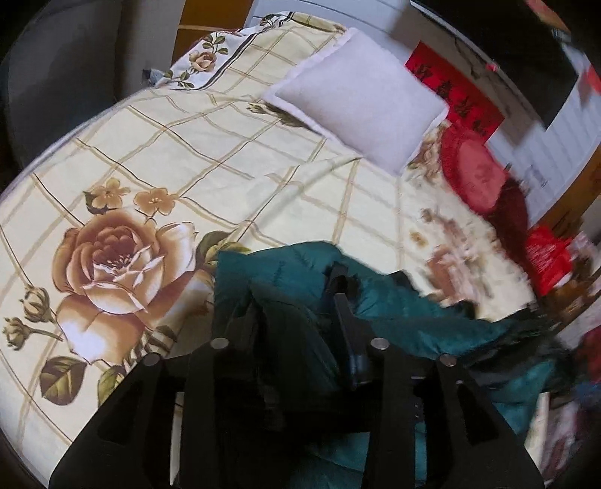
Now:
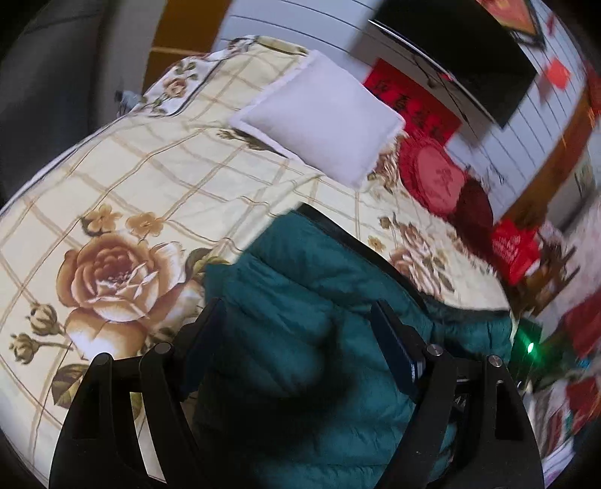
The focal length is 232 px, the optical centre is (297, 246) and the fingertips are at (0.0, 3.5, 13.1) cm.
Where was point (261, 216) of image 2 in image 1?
[293, 198]
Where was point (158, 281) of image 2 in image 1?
[163, 267]
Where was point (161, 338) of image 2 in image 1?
[158, 338]
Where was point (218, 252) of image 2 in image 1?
[237, 237]
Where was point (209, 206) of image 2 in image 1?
[231, 183]
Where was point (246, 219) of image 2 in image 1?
[274, 200]
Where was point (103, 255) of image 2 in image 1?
[104, 235]
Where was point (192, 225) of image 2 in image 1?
[210, 204]
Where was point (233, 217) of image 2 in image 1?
[259, 197]
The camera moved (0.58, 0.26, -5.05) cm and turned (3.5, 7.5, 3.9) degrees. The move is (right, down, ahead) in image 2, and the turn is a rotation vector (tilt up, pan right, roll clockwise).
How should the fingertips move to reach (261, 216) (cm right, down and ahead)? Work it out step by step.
In image 1: (293, 198)
Lens distortion: small
With the camera's turn undone = (293, 198) rotated by (-3.5, -7.5, -3.9) degrees = (260, 214)
Parallax in y = 214 - 216 = -2 px, too small to triangulate
Estimated depth ≈ 34.8 cm
Right of the camera = (x - centre x) * depth / focal length = (261 - 297) * 34.8 / 232 = -5.4 cm
Down from the camera = (y - centre y) * depth / focal length = (216 - 246) * 34.8 / 232 = -4.5 cm
From the fingertips = (right, down, depth) - fingertips = (-5.4, -4.5, 34.8) - (0.0, 3.5, 13.1) = (-5.4, -8.0, 21.7) cm
Between the fingers? no
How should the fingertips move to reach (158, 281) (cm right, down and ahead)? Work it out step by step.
In image 1: (163, 267)
Lens distortion: too large to triangulate
Estimated depth ≈ 22.5 cm
Right of the camera ≈ -15.6 cm
Down from the camera ≈ 3.9 cm
From the fingertips = (right, down, depth) - fingertips = (-15.6, 3.9, 22.5) - (0.0, 3.5, 13.1) = (-15.6, 0.4, 9.4) cm
Between the fingers? no
